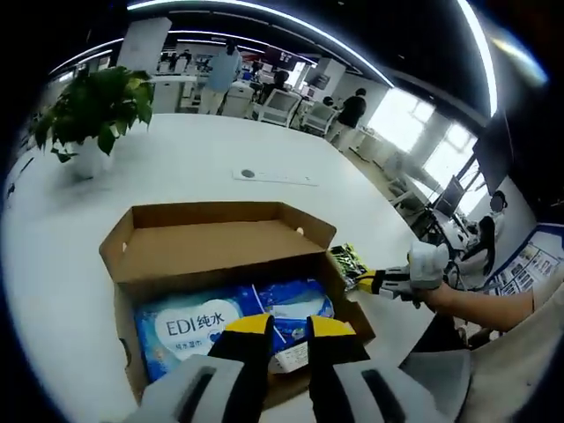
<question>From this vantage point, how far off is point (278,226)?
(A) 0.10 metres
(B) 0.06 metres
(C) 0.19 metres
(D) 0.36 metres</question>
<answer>(D) 0.36 metres</answer>
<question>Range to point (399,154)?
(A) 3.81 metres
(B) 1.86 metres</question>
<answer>(A) 3.81 metres</answer>
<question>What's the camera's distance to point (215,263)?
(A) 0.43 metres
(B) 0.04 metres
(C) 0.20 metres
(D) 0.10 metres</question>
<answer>(C) 0.20 metres</answer>
